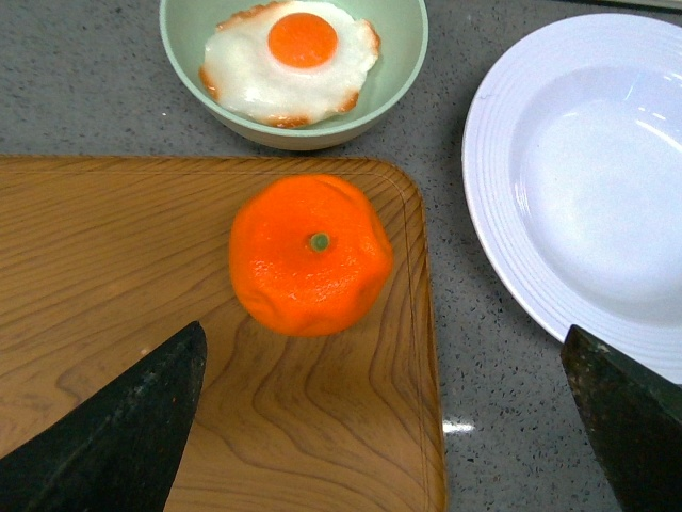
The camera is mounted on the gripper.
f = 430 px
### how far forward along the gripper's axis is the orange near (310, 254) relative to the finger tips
7.1 centimetres.

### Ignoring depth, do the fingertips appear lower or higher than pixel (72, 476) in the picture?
Higher.

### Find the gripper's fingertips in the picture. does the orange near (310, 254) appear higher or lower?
Higher.

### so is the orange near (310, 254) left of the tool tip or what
Yes.

